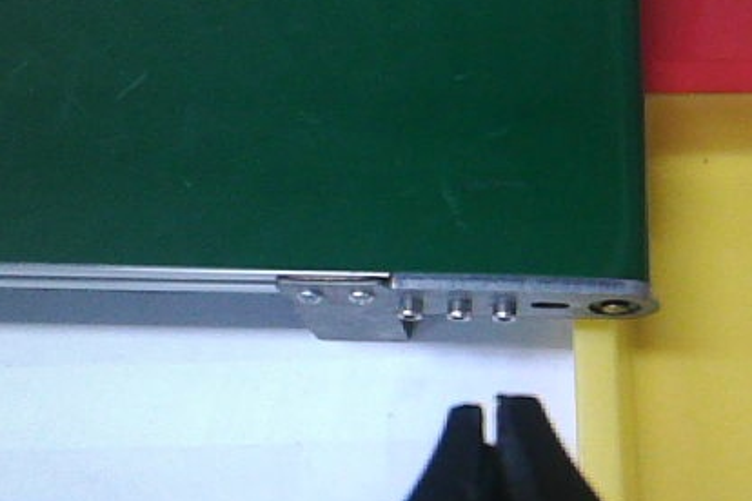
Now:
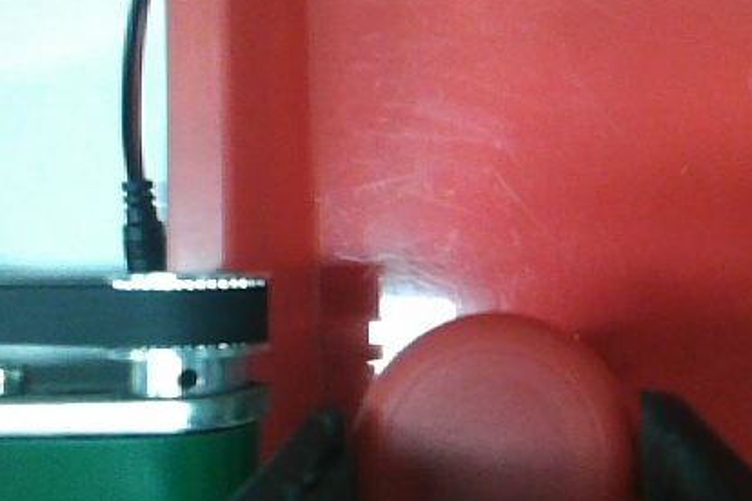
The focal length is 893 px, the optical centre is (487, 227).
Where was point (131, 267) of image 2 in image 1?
out of view
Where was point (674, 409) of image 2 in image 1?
on the gripper
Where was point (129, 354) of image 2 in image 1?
out of view
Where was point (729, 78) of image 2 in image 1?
out of view
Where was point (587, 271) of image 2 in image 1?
out of view
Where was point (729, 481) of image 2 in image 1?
on the gripper
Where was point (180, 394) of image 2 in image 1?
out of view
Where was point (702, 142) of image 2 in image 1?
out of view
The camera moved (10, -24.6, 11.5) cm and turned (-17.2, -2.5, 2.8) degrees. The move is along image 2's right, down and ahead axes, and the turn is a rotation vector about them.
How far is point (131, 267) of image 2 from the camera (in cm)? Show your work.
Same point in image 1: out of view, so can't triangulate
Depth by eye ≈ 20.9 cm
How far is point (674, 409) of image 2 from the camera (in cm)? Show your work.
Same point in image 1: it moves with the camera, so can't triangulate
Depth by eye ≈ 10.8 cm
